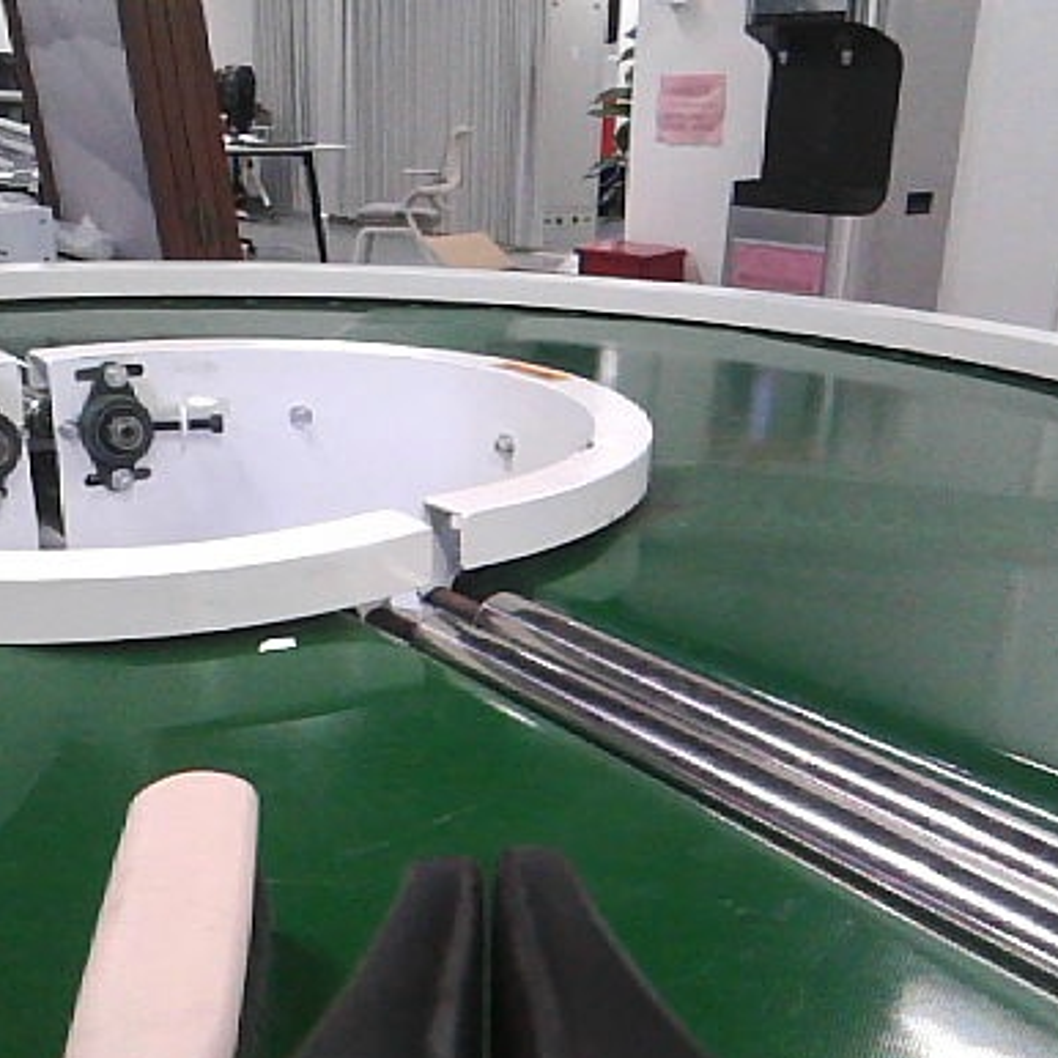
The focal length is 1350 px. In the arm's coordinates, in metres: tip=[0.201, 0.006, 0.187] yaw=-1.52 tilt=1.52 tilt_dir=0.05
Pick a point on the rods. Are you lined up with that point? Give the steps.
Rods: at (916, 807)
Going straight down, the gripper lands: below the image
Gap right in the image ≈ 0.172 m
Gap up in the image ≈ 0.334 m
Image right, in the arm's axes = (cos(yaw), sin(yaw)) = (cos(-1.52), sin(-1.52)) = (0.051, -0.999)
Image up, in the arm's axes = (-sin(yaw), cos(yaw)) = (0.999, 0.051)
Move = gap right × image right + gap up × image up = 0.172 × (0.051, -0.999) + 0.334 × (0.999, 0.051) = (0.342, -0.155) m
Goal = tip + move = (0.201, 0.006) + (0.342, -0.155) = (0.543, -0.149) m
Length of the move = √(0.342² + (-0.155)²) = 0.375 m
Lined up (within 0.02 m)? 0.375 ≥ 0.02, so no
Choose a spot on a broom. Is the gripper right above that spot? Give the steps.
Broom: at (163, 960)
Going straight down, the gripper lands: below the image
Gap right in the image ≈ -0.069 m
Gap up in the image ≈ 0.160 m
Image right, in the arm's axes = (cos(yaw), sin(yaw)) = (cos(-1.52), sin(-1.52)) = (0.051, -0.999)
Image up, in the arm's axes = (-sin(yaw), cos(yaw)) = (0.999, 0.051)
Move = gap right × image right + gap up × image up = -0.069 × (0.051, -0.999) + 0.160 × (0.999, 0.051) = (0.156, 0.077) m
Goal = tip + move = (0.201, 0.006) + (0.156, 0.077) = (0.357, 0.083) m
Length of the move = √(0.156² + 0.077²) = 0.174 m
Lined up (within 0.02 m)? 0.174 ≥ 0.02, so no
